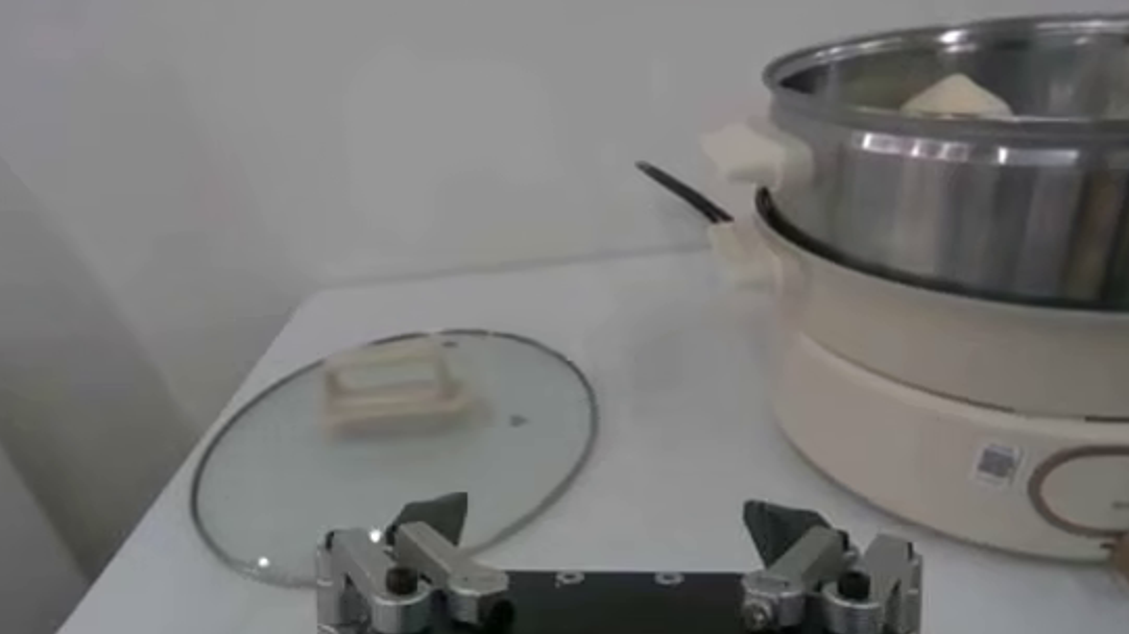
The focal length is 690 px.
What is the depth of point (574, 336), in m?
0.587
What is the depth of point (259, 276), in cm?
72.0
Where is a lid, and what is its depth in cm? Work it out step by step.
Position in the image: (426, 416)
Edges: (192, 494), (596, 409)
Size in the image = √((596 − 192)² + (494 − 409)²) = 413 px
True size ≈ 27.8 cm
Distance from the camera = focal length × true size / size in the image = 690 × 27.8 / 413 = 46.4 cm
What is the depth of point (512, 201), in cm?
68.6
